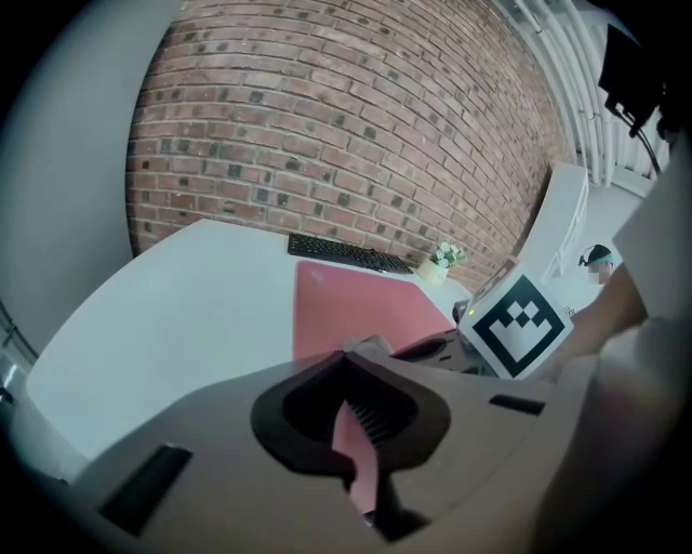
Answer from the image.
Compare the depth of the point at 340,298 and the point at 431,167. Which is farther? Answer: point at 431,167
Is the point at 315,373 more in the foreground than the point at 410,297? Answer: yes
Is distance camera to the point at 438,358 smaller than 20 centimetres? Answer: yes
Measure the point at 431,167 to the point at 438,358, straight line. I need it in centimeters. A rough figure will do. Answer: 66
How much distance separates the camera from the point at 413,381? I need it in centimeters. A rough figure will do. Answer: 6
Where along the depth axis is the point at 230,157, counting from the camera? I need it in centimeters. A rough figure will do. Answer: 36
